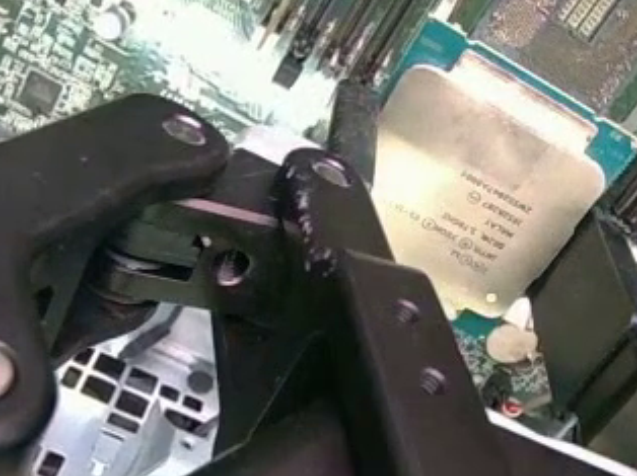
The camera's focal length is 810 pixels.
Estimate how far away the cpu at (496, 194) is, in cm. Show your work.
Real size ≈ 4.2 cm
Edge pixels: (377, 123), (568, 238)
Size in pixels = √((568 − 377)² + (238 − 123)²) = 223 px
Depth = focal length × real size / size in pixels = 810 × 4.2 / 223 = 15.3 cm
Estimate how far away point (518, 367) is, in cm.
31.3
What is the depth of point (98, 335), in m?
0.096
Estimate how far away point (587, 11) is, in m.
0.245
